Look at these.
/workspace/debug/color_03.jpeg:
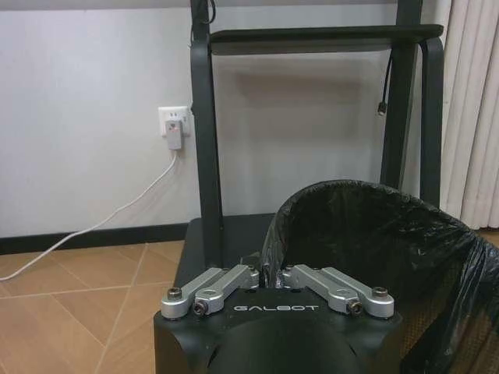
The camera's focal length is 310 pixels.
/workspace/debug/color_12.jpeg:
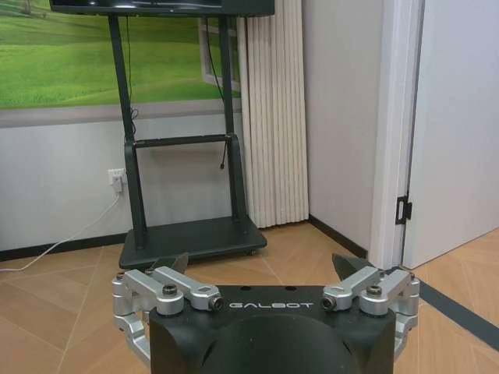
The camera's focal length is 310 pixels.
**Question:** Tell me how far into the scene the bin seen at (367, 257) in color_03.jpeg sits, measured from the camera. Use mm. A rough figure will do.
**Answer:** 293 millimetres.

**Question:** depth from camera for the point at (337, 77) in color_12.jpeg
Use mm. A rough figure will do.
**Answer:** 1473 millimetres.

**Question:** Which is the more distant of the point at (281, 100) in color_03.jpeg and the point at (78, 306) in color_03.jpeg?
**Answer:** The point at (281, 100) in color_03.jpeg.

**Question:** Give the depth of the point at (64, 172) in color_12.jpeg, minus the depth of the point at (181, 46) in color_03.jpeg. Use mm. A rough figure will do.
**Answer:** 758 millimetres.

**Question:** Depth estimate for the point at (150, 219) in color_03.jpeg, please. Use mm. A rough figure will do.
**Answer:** 1011 millimetres.

